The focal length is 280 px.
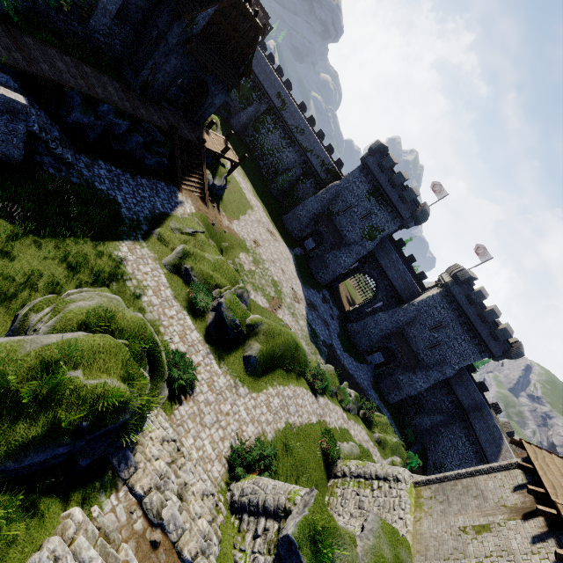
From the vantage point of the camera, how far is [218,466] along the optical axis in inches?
463

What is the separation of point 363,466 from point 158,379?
43.2 feet

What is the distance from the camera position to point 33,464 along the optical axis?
6.03m

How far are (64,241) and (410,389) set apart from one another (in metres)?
40.9

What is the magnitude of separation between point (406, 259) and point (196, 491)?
41.5 m

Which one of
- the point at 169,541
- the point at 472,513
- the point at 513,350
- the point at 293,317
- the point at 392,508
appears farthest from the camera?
the point at 513,350

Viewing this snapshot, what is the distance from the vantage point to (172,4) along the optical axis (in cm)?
1822

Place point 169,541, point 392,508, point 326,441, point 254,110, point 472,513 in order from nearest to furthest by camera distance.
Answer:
1. point 169,541
2. point 472,513
3. point 392,508
4. point 326,441
5. point 254,110

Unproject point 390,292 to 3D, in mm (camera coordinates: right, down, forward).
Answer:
(16137, 1633, 41812)

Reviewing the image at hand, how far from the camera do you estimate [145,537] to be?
7.38m

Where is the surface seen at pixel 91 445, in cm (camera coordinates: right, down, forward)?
(-474, 410, 703)

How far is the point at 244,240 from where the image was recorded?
29.9m

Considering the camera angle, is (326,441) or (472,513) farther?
(326,441)

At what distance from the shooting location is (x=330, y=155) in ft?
153

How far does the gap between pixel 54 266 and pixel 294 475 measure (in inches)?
592

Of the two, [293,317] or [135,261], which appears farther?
[293,317]

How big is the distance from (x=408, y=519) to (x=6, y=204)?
2229 cm

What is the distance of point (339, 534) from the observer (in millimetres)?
9219

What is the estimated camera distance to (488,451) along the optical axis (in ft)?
107

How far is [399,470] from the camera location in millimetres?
15445

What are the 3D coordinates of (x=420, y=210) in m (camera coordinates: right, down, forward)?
(17.40, -8.84, 35.12)

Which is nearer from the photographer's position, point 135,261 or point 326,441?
point 135,261

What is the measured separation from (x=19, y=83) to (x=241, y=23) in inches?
559
